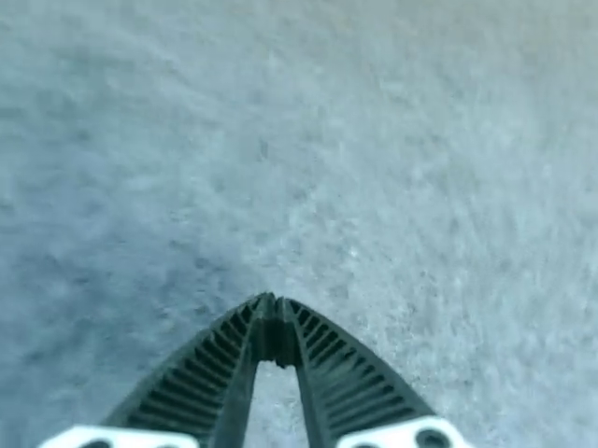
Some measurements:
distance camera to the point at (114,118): 18.8cm
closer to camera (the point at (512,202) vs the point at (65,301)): The point at (65,301)
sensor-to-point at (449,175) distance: 21.1cm
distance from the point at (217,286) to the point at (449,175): 12.6cm
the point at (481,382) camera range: 17.6cm
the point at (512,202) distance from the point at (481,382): 9.1cm
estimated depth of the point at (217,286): 16.8cm
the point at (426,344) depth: 17.7cm
